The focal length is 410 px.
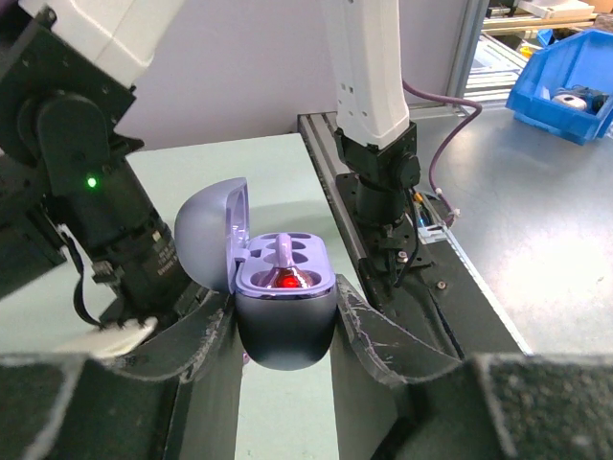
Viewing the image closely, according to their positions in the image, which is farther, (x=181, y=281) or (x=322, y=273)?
(x=181, y=281)

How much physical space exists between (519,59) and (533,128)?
34.3 centimetres

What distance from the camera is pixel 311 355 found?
109mm

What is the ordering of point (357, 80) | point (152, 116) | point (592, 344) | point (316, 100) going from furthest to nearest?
point (316, 100)
point (152, 116)
point (592, 344)
point (357, 80)

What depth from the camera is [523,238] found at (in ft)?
1.73

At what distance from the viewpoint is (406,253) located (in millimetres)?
494

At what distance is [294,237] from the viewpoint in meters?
0.14

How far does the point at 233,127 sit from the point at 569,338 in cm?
60.7

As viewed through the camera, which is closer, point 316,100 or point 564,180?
point 564,180

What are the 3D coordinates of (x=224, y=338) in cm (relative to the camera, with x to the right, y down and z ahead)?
(-2.0, 2.6, 9.8)

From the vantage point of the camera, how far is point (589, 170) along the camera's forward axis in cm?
64.0

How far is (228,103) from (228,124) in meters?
0.04

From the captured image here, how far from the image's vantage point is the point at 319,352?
0.360 ft

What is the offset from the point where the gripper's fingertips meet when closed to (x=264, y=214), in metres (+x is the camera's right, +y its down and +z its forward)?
(-0.052, -0.041, 0.423)

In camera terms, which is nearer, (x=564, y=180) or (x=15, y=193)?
(x=15, y=193)

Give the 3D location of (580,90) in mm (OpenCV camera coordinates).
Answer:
(523, -266, 794)

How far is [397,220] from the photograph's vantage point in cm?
51.8

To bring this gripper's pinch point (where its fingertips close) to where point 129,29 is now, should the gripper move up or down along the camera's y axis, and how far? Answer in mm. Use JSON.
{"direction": "up", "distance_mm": 125}

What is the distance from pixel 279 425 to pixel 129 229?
0.21 meters

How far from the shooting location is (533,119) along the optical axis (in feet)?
2.36

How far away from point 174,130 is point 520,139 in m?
0.60

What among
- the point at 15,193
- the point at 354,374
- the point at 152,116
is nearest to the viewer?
the point at 354,374

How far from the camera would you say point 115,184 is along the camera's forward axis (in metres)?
0.26

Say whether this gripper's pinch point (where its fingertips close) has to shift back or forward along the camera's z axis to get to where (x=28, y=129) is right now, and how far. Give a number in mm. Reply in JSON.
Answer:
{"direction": "forward", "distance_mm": 58}

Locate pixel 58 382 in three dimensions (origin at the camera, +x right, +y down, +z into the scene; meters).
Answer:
(-0.023, 0.014, 0.037)

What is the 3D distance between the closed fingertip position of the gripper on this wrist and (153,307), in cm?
17.1
